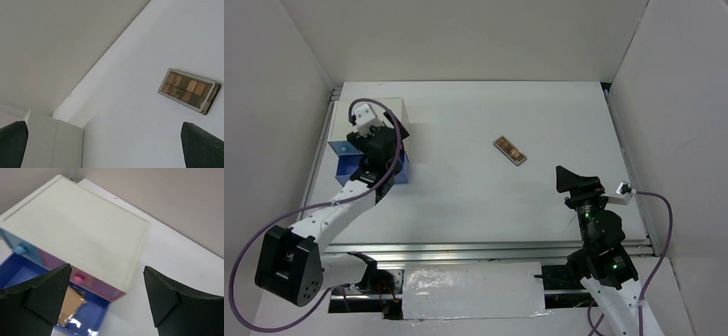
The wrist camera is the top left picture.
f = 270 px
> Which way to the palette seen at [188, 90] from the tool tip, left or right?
right
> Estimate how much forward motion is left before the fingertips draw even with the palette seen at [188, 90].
20.9 cm
